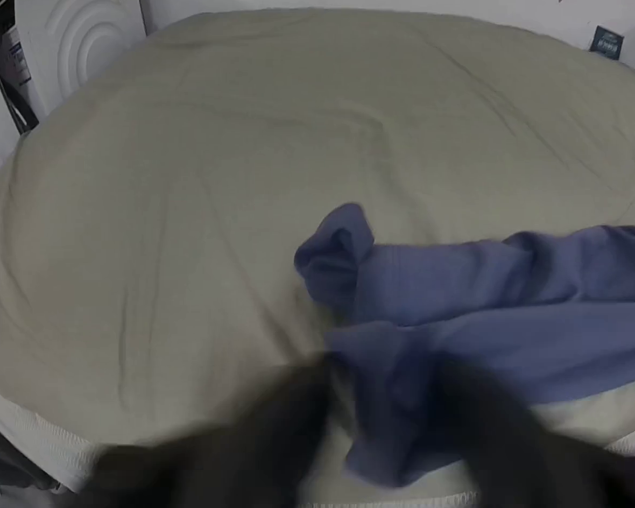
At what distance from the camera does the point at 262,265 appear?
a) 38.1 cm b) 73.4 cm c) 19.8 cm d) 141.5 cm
c
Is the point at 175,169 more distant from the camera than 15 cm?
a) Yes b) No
a
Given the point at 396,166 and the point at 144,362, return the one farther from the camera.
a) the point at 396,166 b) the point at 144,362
a
